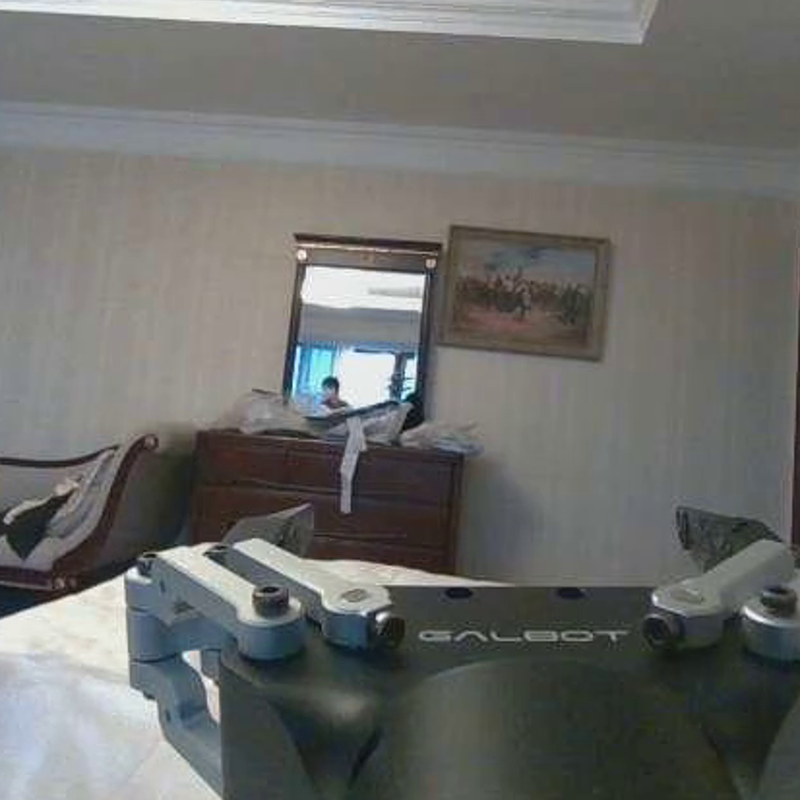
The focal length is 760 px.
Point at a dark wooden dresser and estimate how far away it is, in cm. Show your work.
Pixel: (401, 520)
Edges: (194, 485), (458, 513)
Size in pixels = sqrt((458 - 194)^2 + (513 - 485)^2) = 265 px
Actual size: about 116.3 cm
Depth = focal length * actual size / size in pixels = 760 * 116.3 / 265 = 333.5 cm
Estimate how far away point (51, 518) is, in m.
3.129
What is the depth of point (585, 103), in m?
3.505
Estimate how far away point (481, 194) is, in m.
3.922
